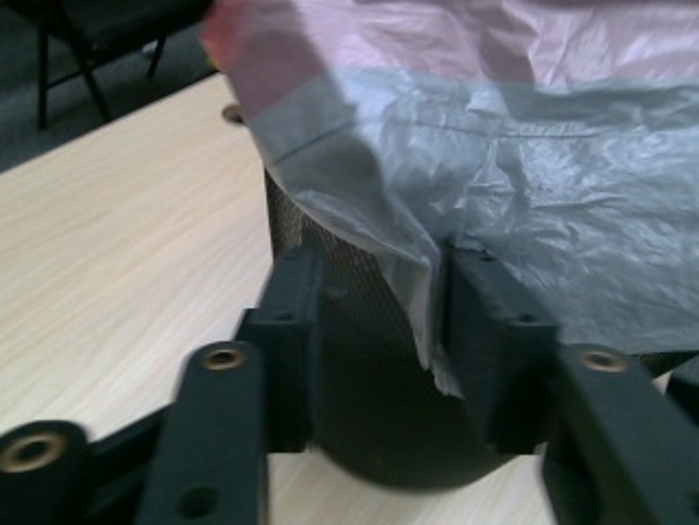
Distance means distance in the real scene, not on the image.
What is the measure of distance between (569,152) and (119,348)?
0.351m

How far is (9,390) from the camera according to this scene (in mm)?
330

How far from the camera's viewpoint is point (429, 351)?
0.335 feet

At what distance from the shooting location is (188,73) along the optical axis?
67.62 inches

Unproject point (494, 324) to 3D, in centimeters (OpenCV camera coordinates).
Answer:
(2.3, 1.0, 7.5)

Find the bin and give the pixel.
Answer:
[363,362]

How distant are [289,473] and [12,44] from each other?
6.833ft

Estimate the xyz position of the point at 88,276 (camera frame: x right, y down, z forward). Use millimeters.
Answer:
(-221, 12, 397)

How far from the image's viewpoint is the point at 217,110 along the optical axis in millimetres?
568

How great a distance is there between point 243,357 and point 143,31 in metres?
1.296

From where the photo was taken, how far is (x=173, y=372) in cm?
35.3

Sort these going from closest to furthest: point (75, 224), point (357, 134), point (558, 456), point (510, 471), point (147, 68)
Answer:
point (558, 456)
point (357, 134)
point (510, 471)
point (75, 224)
point (147, 68)

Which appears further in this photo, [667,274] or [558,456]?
[667,274]

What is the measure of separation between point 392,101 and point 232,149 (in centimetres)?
45.5

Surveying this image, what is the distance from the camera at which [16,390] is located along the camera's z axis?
0.331 meters

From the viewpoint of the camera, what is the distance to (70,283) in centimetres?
39.1

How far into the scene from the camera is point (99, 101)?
3.751 ft
